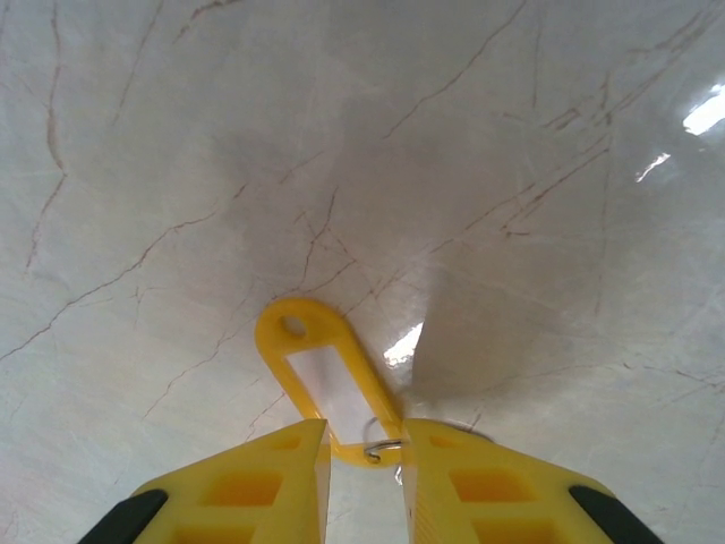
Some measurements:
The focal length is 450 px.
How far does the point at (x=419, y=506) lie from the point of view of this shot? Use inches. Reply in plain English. The camera is separated from the point at (x=419, y=506) by 2.7in.
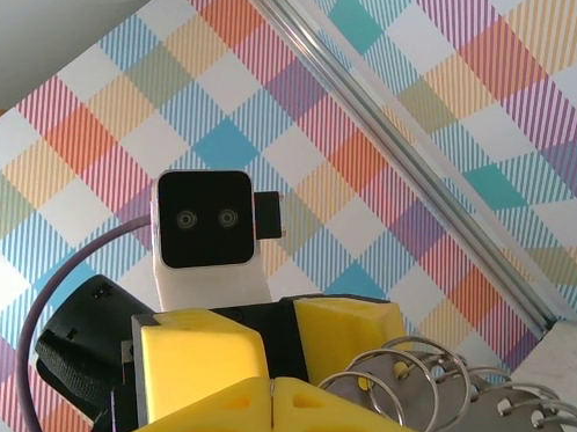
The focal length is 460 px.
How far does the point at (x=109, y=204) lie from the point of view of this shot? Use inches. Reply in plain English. The camera is separated from the point at (x=109, y=204) by 29.7in.
